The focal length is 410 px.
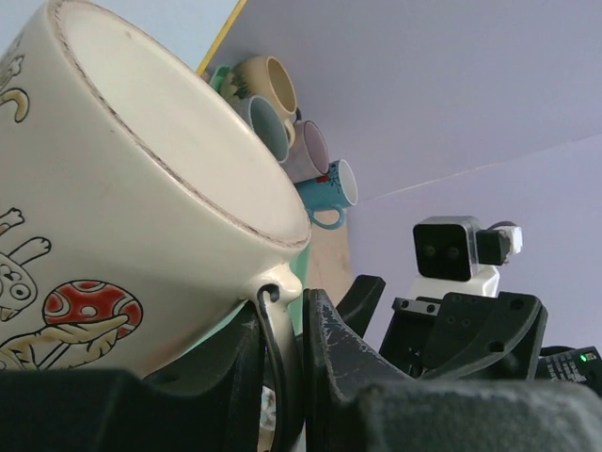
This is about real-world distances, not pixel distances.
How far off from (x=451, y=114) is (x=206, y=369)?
74.9 centimetres

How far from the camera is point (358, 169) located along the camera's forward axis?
890 mm

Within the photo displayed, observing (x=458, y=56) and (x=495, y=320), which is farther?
(x=458, y=56)

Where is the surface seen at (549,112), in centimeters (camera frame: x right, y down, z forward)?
(46.7, -21.2, 73.7)

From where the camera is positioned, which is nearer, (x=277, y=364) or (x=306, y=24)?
(x=277, y=364)

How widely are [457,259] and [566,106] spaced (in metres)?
0.643

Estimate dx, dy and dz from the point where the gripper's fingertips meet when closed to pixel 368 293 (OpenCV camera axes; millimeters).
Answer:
(49, 20, 128)

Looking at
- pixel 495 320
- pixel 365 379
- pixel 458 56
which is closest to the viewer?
pixel 365 379

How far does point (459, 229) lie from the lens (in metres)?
0.266

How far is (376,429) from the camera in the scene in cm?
3.1

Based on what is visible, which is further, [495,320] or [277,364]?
[495,320]

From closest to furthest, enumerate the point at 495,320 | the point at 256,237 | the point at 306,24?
1. the point at 256,237
2. the point at 495,320
3. the point at 306,24

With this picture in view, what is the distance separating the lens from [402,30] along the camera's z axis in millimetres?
565

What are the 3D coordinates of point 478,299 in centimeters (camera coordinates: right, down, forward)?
(10.7, 4.4, 23.8)

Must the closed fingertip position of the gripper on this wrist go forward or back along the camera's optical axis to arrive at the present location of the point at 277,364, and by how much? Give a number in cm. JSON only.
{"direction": "back", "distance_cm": 4.3}

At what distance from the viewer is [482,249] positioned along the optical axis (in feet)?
0.887

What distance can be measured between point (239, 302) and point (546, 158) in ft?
2.990

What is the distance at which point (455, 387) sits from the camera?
0.033 metres

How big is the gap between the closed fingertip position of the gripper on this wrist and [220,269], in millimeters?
53

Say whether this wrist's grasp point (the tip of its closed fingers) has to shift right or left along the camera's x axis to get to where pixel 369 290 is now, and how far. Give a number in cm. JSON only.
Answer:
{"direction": "right", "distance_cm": 5.0}

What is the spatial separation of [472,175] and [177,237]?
921mm

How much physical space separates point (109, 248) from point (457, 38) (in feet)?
2.047

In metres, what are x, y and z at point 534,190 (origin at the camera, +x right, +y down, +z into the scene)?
(0.487, -0.073, 0.821)

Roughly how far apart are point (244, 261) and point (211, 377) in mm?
34

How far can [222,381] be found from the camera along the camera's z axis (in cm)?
7.1

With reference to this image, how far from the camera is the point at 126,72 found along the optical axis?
0.381ft

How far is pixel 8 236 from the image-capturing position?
0.298 ft
